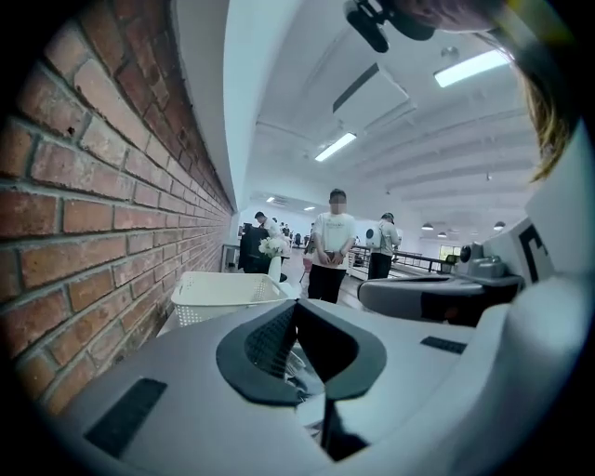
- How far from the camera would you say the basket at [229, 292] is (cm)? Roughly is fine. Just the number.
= 54
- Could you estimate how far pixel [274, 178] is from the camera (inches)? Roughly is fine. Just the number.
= 135
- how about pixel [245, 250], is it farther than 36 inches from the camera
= Yes.
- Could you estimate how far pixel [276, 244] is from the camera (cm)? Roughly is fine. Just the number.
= 77
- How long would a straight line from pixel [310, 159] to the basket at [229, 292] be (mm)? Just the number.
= 3444
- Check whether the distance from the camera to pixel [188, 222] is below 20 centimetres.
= No.
